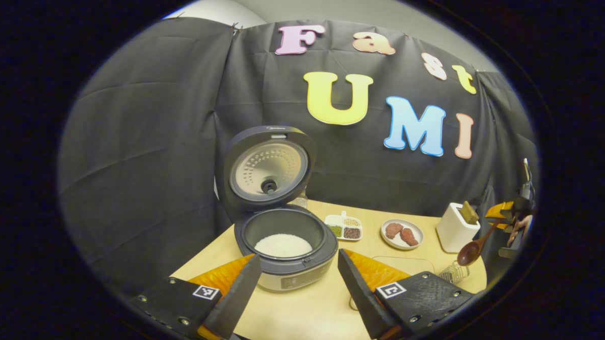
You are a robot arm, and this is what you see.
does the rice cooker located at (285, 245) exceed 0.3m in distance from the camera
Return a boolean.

True

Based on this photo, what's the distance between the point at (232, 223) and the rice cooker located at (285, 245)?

Around 0.810m, point to point.

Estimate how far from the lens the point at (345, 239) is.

Approximately 0.561m.

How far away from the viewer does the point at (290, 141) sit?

It's 0.354m away.

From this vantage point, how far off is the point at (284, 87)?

0.774m.

